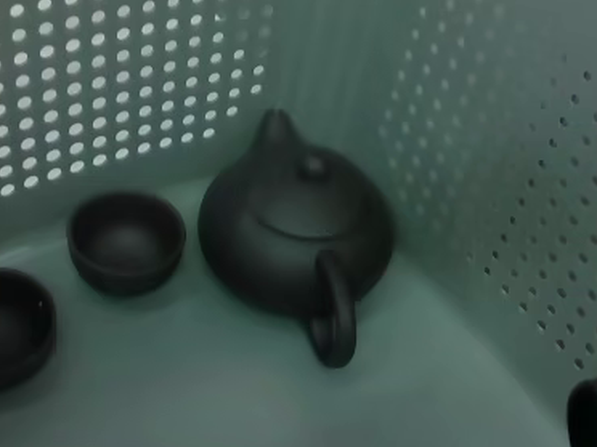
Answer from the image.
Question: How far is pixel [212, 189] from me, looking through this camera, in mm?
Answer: about 419 millimetres

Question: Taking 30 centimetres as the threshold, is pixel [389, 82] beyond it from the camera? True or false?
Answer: true

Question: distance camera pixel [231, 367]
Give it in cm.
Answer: about 39.7 centimetres

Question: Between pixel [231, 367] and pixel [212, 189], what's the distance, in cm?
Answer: about 7.7 centimetres

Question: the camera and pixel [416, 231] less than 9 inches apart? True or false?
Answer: false

